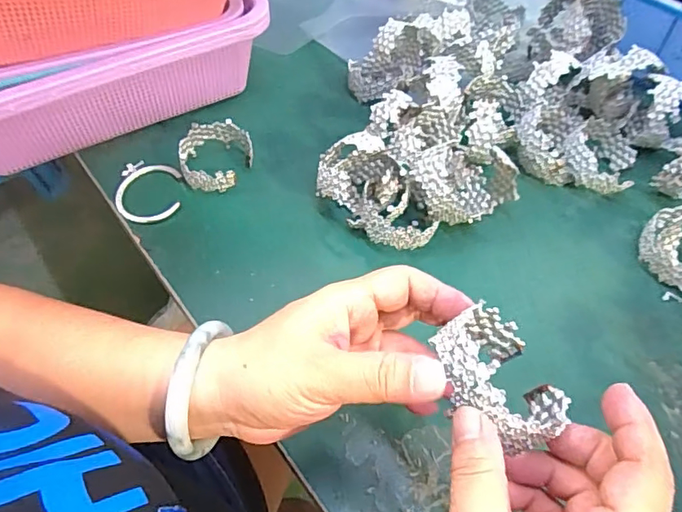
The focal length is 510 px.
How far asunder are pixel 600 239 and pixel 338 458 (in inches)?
10.70

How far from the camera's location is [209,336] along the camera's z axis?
0.249 meters

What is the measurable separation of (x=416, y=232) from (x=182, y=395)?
0.209 meters

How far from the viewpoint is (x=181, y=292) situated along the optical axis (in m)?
0.383

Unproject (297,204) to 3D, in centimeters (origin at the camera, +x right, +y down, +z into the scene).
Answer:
(-3.8, -4.4, 43.3)

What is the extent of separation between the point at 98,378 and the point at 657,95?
46.9 centimetres

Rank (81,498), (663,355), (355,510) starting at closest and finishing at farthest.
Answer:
1. (81,498)
2. (355,510)
3. (663,355)

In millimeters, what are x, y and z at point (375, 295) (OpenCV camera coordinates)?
(16, 19, 250)

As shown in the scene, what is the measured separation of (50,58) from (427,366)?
1.225ft

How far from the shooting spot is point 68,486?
17.9 centimetres

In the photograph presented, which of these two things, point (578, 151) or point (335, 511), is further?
point (578, 151)

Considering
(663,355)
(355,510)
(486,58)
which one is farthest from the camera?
(486,58)

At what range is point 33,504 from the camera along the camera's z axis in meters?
0.166

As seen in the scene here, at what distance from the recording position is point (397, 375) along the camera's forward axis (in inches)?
8.33

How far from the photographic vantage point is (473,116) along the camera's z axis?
0.421 meters

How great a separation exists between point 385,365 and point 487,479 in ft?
0.187

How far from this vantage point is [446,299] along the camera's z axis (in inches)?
10.10

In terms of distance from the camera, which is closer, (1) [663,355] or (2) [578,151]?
(1) [663,355]

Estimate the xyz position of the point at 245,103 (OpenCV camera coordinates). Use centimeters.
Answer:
(-9.5, -15.1, 50.4)

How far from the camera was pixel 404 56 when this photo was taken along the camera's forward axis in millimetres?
526

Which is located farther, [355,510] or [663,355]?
[663,355]

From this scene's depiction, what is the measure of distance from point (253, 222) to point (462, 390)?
25.2 centimetres

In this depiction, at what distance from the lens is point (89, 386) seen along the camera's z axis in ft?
0.828
